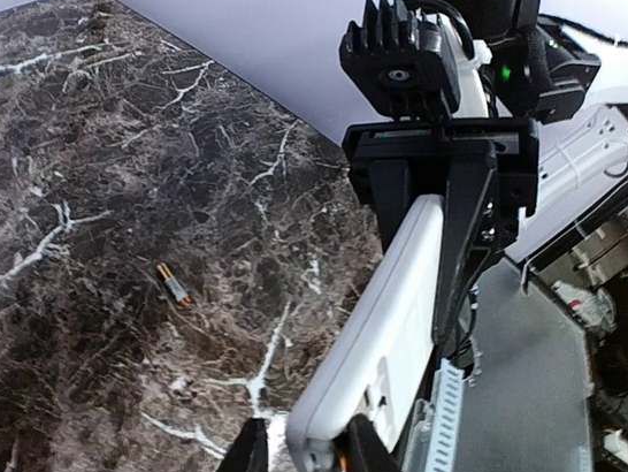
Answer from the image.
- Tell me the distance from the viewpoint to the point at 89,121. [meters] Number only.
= 0.381
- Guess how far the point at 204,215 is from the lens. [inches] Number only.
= 15.7
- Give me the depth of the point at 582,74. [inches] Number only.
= 8.7
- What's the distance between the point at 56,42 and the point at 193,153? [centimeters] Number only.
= 27.9
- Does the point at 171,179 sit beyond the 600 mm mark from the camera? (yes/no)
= no
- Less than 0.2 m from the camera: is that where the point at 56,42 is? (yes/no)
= no
